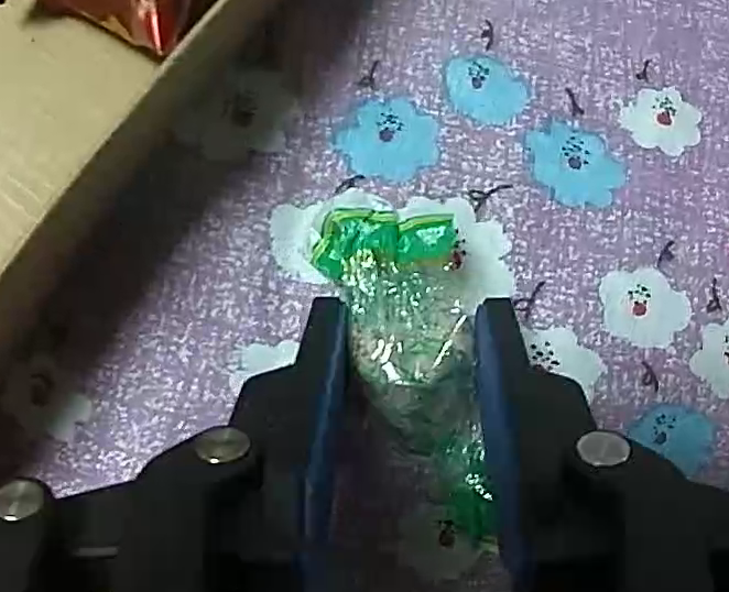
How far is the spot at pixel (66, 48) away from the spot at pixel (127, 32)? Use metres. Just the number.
0.019

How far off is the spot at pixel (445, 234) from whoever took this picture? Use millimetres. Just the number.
124

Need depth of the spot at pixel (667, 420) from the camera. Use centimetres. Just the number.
12.8

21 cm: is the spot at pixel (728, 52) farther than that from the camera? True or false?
False

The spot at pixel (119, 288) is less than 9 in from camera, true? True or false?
True

